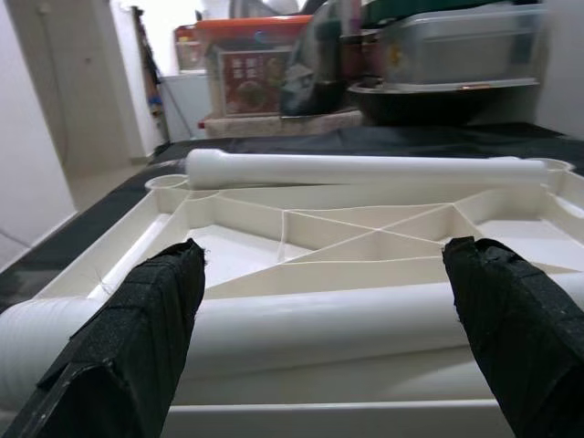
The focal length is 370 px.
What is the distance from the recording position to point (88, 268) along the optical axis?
0.970ft

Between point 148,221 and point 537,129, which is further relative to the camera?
point 537,129

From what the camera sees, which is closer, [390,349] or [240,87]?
[390,349]

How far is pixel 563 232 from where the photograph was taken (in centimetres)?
35.6

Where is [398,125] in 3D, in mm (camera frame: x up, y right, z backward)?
(211, 250, -874)

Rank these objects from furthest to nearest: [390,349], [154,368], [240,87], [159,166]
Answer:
[240,87]
[159,166]
[390,349]
[154,368]

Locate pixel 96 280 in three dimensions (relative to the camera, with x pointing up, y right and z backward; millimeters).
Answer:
(-53, -159, -301)

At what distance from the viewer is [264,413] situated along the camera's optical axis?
6.17 inches

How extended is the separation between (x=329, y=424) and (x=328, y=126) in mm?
1069

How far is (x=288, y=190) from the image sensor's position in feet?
1.382

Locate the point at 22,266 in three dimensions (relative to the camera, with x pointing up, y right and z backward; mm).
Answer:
(-51, -265, -363)

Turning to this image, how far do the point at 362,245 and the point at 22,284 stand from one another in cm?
30.2

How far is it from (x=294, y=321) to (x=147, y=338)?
0.101 m

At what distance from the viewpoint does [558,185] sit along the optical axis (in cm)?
42.6

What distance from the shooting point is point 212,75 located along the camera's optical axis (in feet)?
3.802

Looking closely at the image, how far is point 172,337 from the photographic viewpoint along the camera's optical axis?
8.1cm

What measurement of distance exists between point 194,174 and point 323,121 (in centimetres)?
78.2

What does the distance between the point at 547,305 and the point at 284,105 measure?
114.5 centimetres

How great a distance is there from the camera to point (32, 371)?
0.149m

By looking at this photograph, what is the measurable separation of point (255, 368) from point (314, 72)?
1104 mm

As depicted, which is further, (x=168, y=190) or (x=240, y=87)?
(x=240, y=87)

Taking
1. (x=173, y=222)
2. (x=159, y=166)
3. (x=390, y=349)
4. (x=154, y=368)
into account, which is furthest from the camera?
(x=159, y=166)

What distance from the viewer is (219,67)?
3.710 ft
